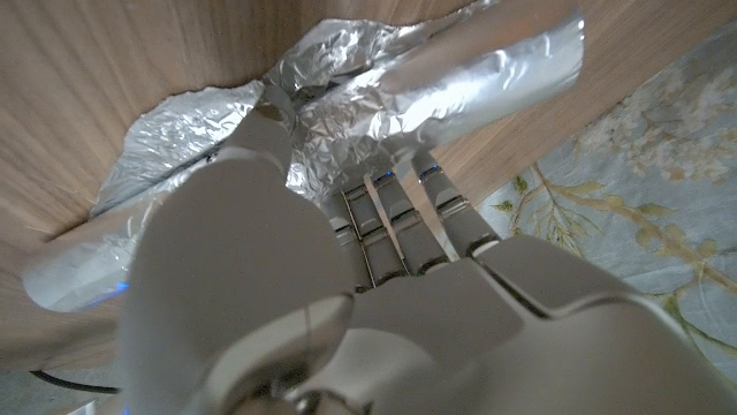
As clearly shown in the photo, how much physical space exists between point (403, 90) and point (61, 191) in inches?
7.09

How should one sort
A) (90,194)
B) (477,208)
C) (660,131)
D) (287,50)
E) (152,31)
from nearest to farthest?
(152,31), (287,50), (90,194), (660,131), (477,208)

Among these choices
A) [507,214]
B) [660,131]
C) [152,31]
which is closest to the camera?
[152,31]

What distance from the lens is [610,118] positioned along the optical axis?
0.987 ft

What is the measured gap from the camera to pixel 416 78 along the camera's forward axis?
0.375 ft

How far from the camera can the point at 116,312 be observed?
29.7cm

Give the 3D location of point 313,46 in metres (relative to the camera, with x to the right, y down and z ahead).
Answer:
(-0.021, -0.066, 0.111)

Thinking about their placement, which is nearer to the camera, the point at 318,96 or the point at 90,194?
the point at 318,96

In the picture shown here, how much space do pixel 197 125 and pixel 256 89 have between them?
0.032 m

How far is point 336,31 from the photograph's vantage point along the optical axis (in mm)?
109

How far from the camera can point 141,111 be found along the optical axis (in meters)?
0.113

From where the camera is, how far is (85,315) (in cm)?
27.4

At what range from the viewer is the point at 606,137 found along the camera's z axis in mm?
306

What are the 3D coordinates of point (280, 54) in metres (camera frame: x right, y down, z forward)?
(-0.036, -0.064, 0.112)

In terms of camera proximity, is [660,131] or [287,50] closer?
[287,50]

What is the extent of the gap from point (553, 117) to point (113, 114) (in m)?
0.350

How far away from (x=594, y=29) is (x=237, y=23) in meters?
0.223

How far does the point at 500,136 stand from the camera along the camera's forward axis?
264 mm

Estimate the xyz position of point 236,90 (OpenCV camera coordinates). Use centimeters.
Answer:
(-5.7, -5.1, 11.5)

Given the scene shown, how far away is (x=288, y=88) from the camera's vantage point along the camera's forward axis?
119 millimetres

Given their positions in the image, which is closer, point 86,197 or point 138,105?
point 138,105

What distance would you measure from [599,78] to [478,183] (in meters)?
0.167

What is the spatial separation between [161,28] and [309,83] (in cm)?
5.4
